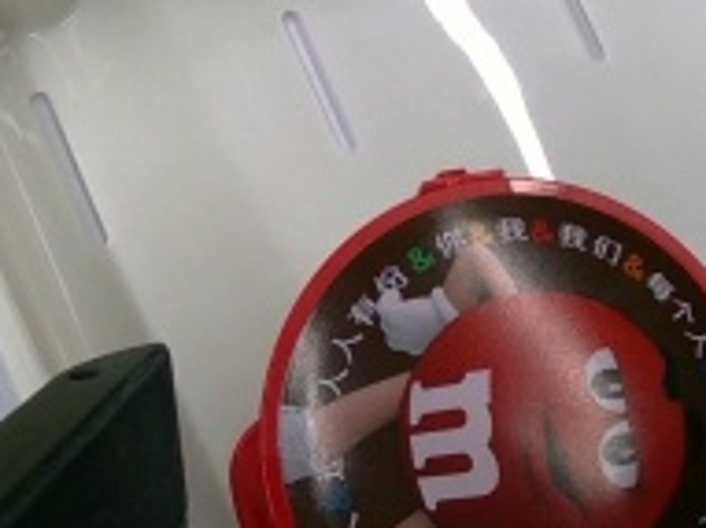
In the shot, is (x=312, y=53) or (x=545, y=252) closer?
(x=545, y=252)

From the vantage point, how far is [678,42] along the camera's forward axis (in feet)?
0.629

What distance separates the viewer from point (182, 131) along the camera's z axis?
17.9 cm

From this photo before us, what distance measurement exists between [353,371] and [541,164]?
0.346ft

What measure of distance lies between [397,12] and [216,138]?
0.166 ft

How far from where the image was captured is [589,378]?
0.093 metres

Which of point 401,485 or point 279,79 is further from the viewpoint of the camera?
point 279,79

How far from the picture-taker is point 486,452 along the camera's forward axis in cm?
9.0

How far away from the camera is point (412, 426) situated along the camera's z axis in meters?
0.091

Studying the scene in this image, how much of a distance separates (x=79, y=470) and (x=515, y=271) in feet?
0.173

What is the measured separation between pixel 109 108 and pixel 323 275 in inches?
3.96

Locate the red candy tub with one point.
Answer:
(511,433)

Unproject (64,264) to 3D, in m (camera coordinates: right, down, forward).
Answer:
(-0.057, 0.000, 0.170)

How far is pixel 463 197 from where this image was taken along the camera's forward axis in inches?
3.91

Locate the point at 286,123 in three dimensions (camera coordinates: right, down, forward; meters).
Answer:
(-0.014, -0.030, 0.181)

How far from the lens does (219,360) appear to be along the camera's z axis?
0.553ft

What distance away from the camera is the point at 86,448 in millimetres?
74

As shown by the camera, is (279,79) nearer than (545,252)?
No
